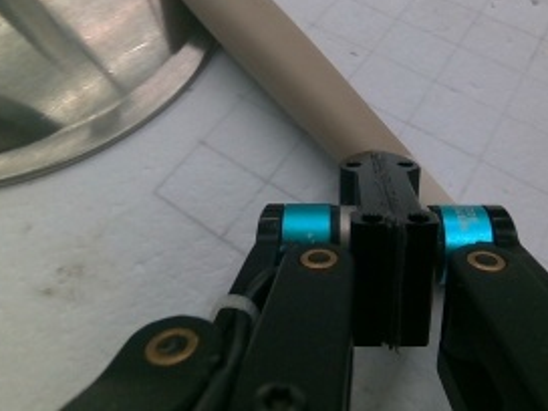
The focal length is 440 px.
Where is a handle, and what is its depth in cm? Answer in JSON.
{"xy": [289, 57], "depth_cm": 11.7}
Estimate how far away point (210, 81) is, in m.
0.141
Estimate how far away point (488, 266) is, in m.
0.066
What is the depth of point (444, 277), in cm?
7.5
